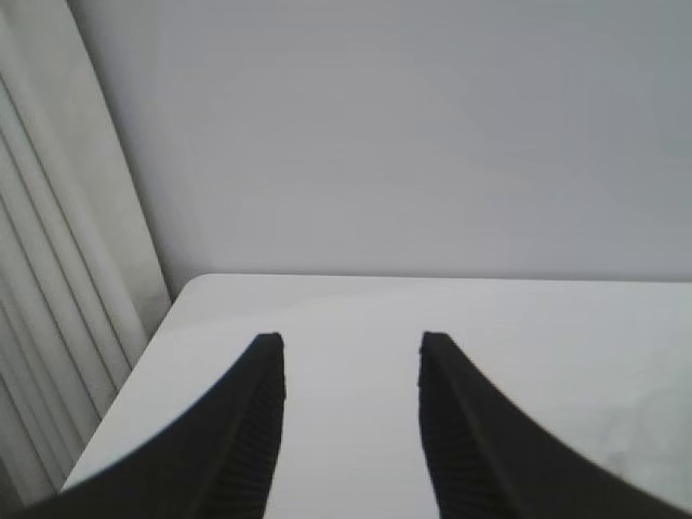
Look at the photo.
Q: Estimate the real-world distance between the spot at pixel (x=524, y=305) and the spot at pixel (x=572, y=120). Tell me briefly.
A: I'd say 17.4cm.
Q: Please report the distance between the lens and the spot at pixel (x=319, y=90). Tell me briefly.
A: Somewhere near 53.3cm.
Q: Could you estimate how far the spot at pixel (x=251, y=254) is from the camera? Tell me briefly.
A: Looks like 64.1cm.
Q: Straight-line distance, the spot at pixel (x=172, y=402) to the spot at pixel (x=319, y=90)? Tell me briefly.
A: About 30.9cm, straight-line.
